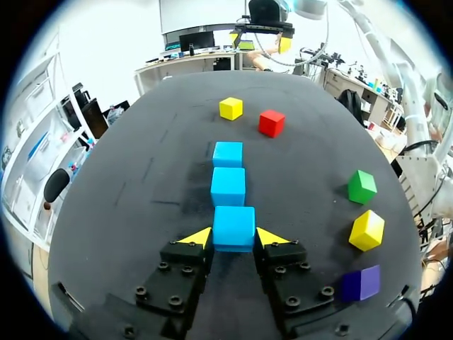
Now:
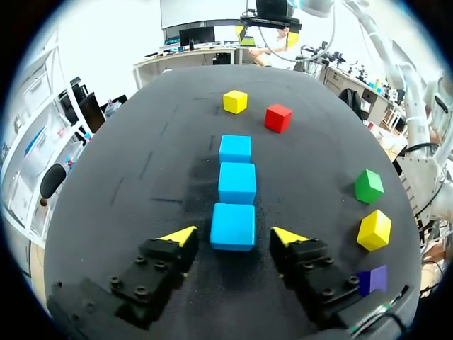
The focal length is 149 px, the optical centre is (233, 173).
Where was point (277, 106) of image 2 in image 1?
[269, 112]
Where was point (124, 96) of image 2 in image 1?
[126, 102]
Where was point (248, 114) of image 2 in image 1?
[244, 120]
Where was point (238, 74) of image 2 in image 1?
[235, 79]
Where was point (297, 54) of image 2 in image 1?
[296, 56]
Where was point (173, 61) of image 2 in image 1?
[174, 66]
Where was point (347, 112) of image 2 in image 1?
[344, 115]
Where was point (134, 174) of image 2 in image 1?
[136, 179]
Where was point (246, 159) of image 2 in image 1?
[238, 163]
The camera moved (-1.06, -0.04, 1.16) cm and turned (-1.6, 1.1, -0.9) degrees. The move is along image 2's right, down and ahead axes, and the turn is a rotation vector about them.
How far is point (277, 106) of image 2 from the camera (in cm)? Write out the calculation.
Match in image 1: (269, 112)
Lens distortion: too large to triangulate
Depth by eye ≈ 20.5 cm
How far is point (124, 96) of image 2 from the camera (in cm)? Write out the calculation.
Match in image 1: (126, 102)
Lens distortion: too large to triangulate
Depth by eye ≈ 135.7 cm
